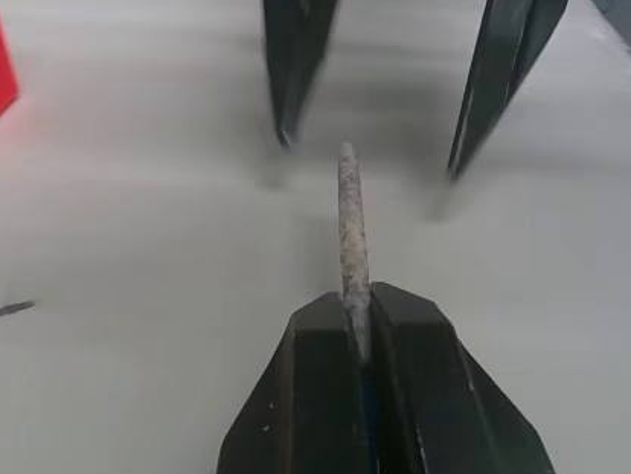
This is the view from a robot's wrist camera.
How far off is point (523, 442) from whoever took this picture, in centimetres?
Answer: 6.5 centimetres
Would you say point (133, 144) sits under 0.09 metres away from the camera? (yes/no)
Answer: No
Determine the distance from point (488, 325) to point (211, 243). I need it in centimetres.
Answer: 5.9 centimetres
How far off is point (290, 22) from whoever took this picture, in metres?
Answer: 0.137 metres
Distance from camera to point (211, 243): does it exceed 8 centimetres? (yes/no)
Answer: Yes
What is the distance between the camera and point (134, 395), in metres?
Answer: 0.100 metres
